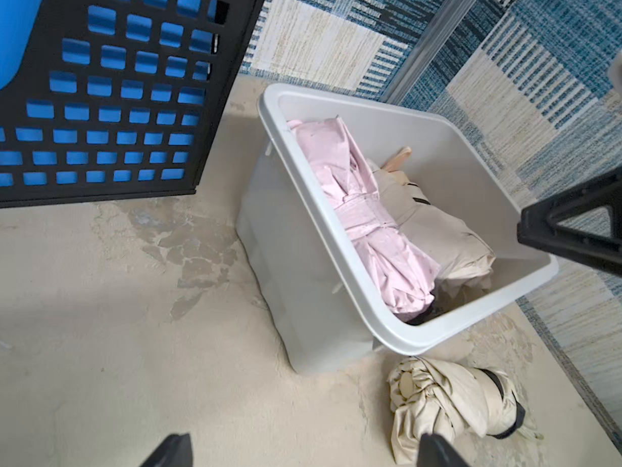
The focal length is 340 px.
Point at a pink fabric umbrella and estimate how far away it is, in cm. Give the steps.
Pixel: (402, 269)
Edge pixels: (319, 122), (425, 308)
Apparent size = sqrt((425 - 319)^2 + (308 - 122)^2) = 214 px
Real size ≈ 15.8 cm
Depth = focal length * real size / apparent size = 340 * 15.8 / 214 = 25.1 cm
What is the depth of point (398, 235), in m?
0.250
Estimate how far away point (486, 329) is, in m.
0.490
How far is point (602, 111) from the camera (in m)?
0.499
